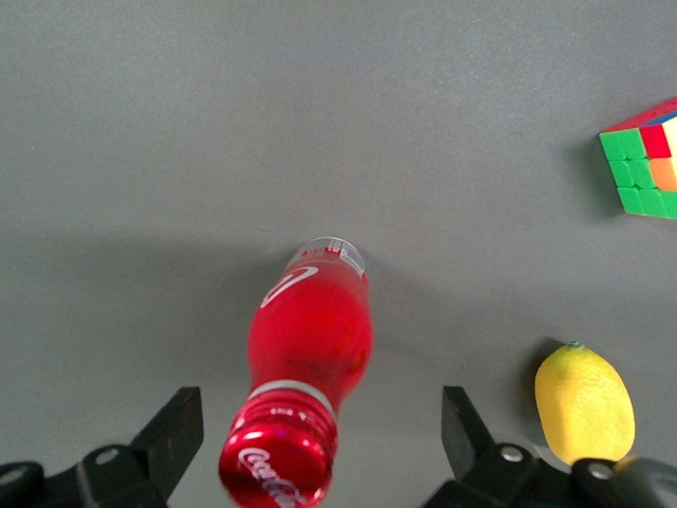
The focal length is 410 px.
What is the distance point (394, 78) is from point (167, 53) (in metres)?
0.141

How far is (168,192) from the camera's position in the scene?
10.58 inches

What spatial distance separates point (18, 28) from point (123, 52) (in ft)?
0.209

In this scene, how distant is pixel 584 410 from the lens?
0.817 ft

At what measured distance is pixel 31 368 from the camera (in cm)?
29.7

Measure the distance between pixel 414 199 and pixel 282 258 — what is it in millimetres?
96

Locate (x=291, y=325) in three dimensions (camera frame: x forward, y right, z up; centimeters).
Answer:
(14.7, -1.9, -2.6)

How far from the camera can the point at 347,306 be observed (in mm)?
164

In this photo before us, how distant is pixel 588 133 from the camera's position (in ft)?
0.850

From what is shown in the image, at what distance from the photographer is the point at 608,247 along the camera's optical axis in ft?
0.901

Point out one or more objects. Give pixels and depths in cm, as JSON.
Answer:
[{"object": "yellow lemon", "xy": [585, 402], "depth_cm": 24.9}]

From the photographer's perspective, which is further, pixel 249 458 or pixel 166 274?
pixel 166 274

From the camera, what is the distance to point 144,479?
0.092 m

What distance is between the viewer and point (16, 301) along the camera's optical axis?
0.938 ft

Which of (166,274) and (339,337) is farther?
(166,274)

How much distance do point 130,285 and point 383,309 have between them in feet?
0.581

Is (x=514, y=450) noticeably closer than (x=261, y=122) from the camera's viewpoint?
Yes

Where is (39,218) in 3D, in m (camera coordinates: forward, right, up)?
(0.273, -0.206, 0.024)
